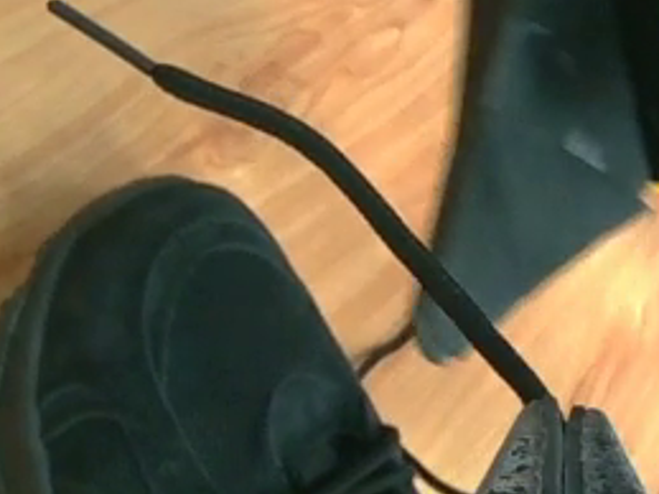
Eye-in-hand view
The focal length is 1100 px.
real distance pixel column 222, row 449 to the shoe @ column 164, row 439 = 0.014 m.
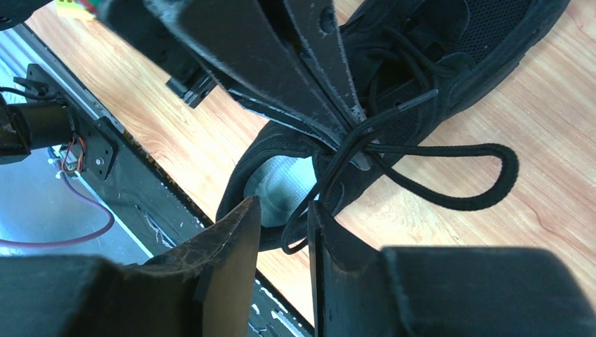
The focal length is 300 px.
real distance pixel column 143, row 162 to pixel column 288, row 262 = 0.236 m.
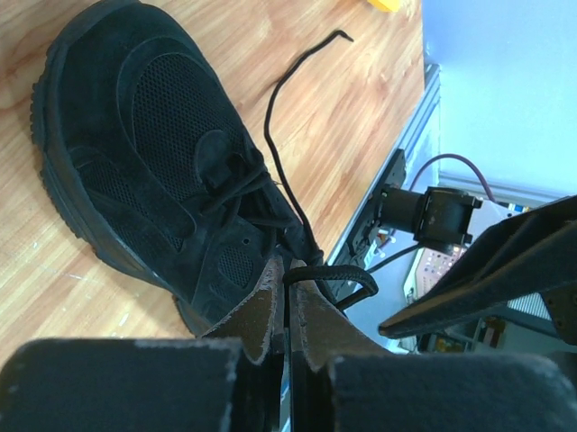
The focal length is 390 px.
real distance the shoe @ column 145, row 145 to pixel column 261, row 206 = 0.070 m.
